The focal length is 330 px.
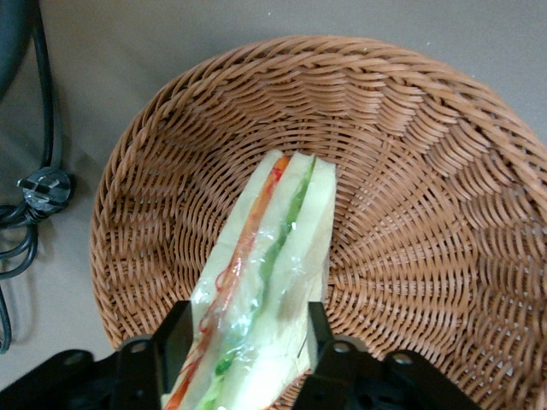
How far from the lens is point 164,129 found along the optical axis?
7.95 inches

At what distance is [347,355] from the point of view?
0.109m

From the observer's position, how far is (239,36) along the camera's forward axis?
22.5 centimetres

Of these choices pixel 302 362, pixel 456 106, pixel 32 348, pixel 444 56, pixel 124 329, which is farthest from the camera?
pixel 32 348

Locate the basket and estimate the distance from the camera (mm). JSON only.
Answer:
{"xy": [410, 171], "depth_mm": 201}

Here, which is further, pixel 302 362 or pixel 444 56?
pixel 444 56

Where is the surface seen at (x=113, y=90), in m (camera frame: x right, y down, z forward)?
(-0.128, -0.093, 0.258)

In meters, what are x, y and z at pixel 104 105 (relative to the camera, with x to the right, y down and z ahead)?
(-0.137, -0.083, 0.263)

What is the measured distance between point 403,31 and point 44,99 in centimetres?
27.4

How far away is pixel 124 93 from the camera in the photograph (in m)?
0.256

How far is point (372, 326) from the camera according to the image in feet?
0.738

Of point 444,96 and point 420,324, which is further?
point 420,324

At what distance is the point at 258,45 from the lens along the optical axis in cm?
17.1

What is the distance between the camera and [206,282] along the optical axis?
167 mm

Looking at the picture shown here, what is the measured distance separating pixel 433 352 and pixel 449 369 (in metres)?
0.014

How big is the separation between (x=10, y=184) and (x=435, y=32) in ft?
1.207

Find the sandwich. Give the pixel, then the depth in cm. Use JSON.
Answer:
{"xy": [278, 248], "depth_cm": 16.7}

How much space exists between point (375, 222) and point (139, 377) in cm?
16.0

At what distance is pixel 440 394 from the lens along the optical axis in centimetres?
9.0
